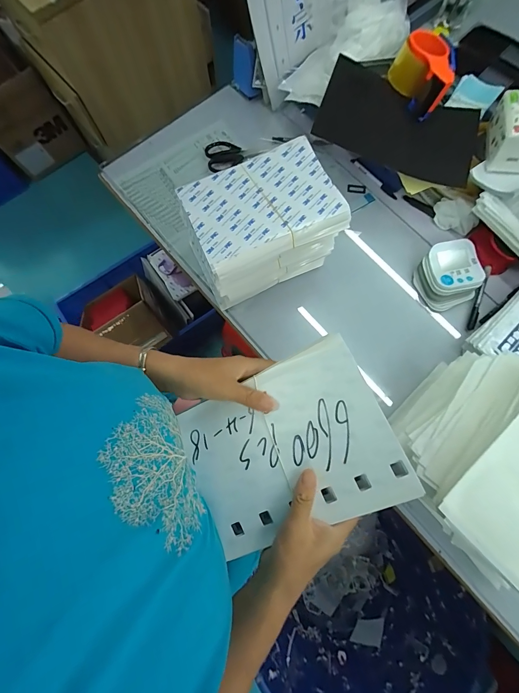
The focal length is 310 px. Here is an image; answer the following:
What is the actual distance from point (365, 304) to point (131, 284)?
3.178ft

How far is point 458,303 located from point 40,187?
1773mm

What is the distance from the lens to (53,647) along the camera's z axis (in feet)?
0.540

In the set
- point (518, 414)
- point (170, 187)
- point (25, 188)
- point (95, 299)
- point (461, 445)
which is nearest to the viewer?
point (518, 414)

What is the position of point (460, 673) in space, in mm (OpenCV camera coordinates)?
(433, 705, 668)

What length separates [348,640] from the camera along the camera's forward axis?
87.4cm

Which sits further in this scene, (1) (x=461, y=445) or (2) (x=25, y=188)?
(2) (x=25, y=188)

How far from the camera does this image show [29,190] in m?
1.439

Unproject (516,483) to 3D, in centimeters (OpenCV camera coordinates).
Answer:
(31.7, 16.8, 38.1)

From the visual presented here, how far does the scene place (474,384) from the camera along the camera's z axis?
18.19 inches

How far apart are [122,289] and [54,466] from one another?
3.784 ft

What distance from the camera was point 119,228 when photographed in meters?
1.652

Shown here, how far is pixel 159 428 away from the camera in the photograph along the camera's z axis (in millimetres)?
289

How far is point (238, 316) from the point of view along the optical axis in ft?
2.060

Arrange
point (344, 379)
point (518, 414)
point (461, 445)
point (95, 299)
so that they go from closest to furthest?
point (344, 379) → point (518, 414) → point (461, 445) → point (95, 299)

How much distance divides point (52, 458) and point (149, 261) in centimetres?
110.7

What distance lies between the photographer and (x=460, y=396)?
46.1cm

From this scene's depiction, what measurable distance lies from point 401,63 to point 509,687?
1.417 m

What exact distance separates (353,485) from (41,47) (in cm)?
181.6

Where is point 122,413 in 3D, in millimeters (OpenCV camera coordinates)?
(-117, 57, 264)

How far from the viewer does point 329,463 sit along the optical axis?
31.9cm

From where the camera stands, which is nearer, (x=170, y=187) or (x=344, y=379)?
(x=344, y=379)

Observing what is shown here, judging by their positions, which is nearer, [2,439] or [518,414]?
[2,439]
